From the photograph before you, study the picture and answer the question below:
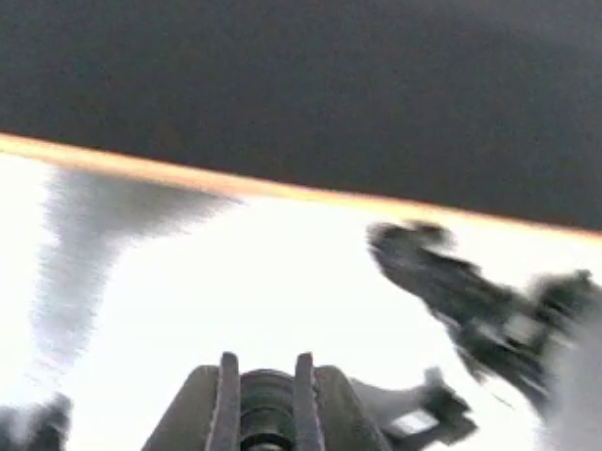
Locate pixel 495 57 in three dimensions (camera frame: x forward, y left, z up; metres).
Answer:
(0.179, -0.046, 0.040)

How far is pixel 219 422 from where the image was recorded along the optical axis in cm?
7.6

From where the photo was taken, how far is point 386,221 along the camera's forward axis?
0.553 ft

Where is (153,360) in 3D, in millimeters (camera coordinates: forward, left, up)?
(165, 31, -28)

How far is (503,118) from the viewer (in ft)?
0.591

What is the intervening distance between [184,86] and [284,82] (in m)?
0.022

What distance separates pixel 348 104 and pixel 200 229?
0.144 ft

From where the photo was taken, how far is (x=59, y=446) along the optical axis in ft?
0.521

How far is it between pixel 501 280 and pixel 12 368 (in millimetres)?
107

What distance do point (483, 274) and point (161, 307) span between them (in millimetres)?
72

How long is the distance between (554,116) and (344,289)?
0.065 m

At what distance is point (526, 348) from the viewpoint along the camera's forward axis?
16.5cm

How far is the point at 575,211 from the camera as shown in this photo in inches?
7.25

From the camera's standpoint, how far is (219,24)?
0.548 ft

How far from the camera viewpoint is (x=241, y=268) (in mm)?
167

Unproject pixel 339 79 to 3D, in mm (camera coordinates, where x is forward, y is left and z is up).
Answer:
(173, -9, 33)

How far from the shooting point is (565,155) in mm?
183
